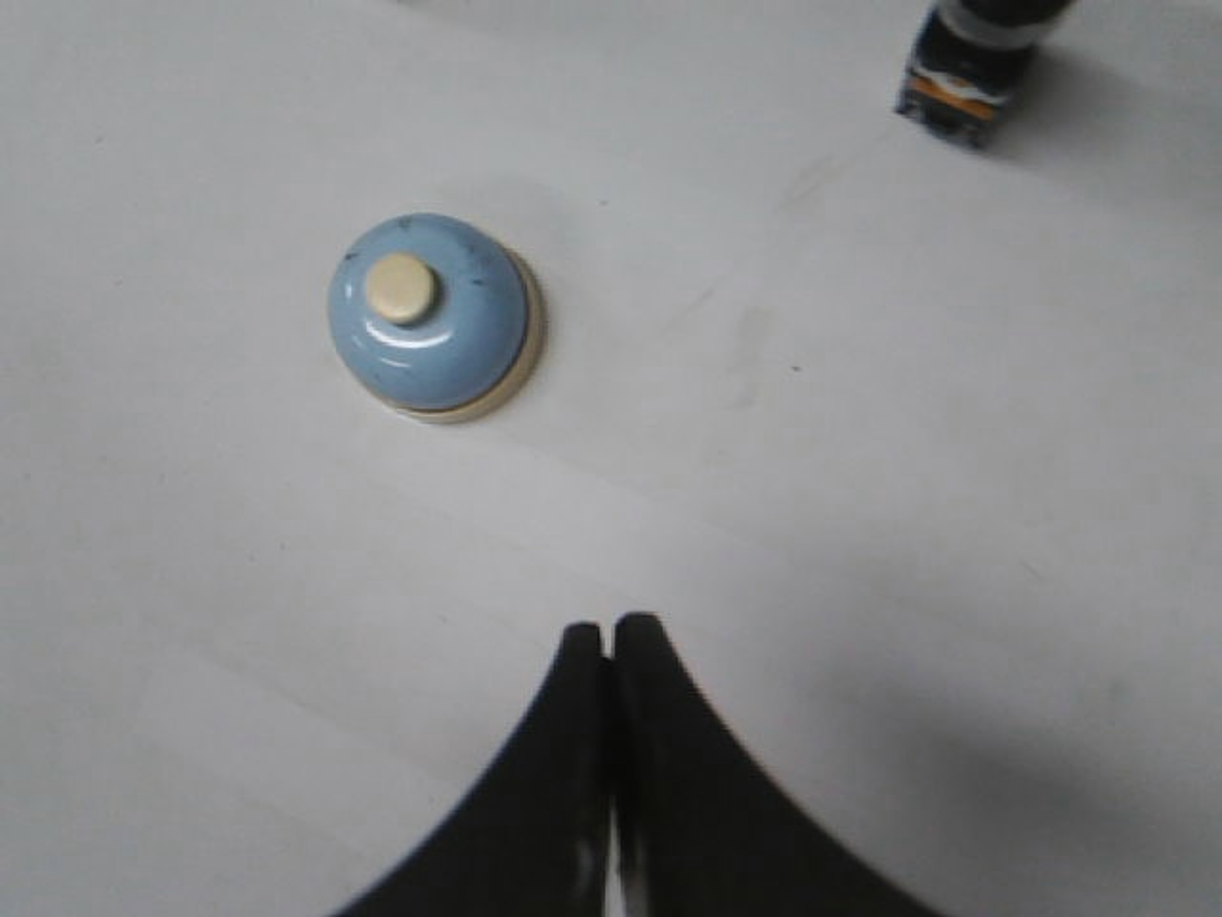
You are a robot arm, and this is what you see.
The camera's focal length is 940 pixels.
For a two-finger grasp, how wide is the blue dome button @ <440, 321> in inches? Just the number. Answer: 2.5
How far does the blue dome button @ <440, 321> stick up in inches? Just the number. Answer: 1.7
